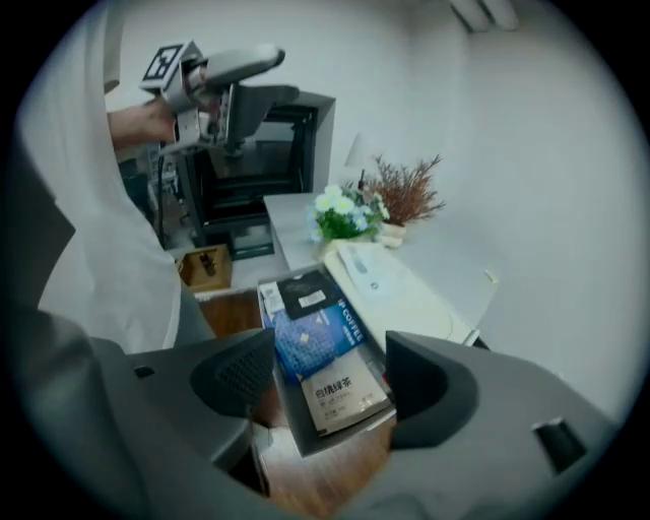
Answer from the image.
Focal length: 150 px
Can you see the blue packet?
yes
Point to the black packet.
303,296
